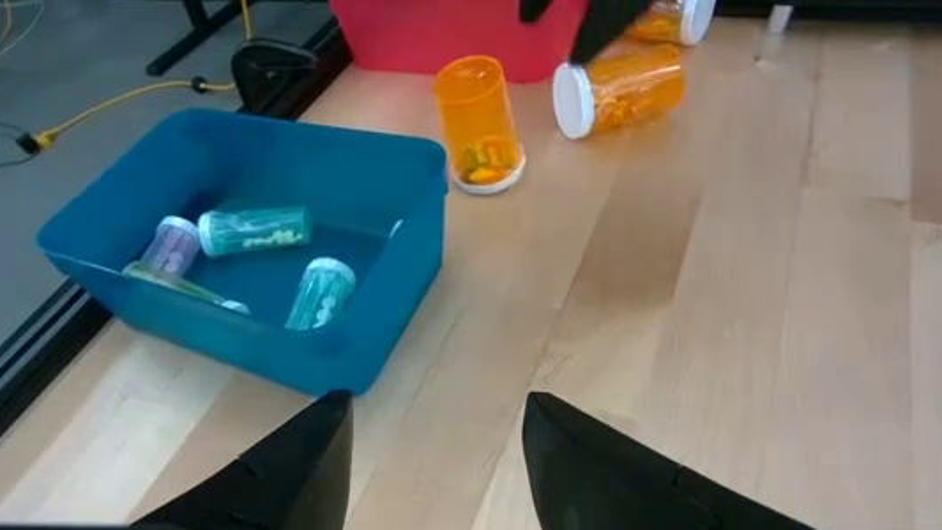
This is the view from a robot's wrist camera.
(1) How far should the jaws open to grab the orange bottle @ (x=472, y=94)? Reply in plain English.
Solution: About 39mm across.
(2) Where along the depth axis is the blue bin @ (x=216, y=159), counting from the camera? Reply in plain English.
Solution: Somewhere near 361mm.
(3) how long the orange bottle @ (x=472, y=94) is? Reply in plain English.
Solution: It's 77mm long.
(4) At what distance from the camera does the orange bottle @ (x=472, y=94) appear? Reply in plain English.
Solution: Somewhere near 322mm.
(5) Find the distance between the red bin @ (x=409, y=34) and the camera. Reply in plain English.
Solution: About 429mm.
